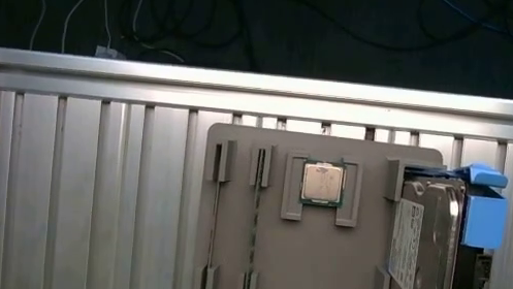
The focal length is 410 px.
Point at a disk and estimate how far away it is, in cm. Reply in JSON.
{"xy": [427, 246], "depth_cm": 24.5}
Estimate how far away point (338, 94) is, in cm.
36.3
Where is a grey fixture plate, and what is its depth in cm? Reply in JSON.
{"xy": [282, 265], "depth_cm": 35.9}
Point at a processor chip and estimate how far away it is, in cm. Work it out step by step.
Position in the image: (322, 182)
Edge pixels: (319, 205), (325, 163)
Size in pixels = √((325 - 319)² + (205 - 163)²) = 42 px
Actual size ≈ 3.6 cm
Distance from the camera = focal length × actual size / size in pixels = 410 × 3.6 / 42 = 35.1 cm
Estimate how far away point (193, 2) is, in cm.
115.9
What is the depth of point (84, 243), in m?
0.365
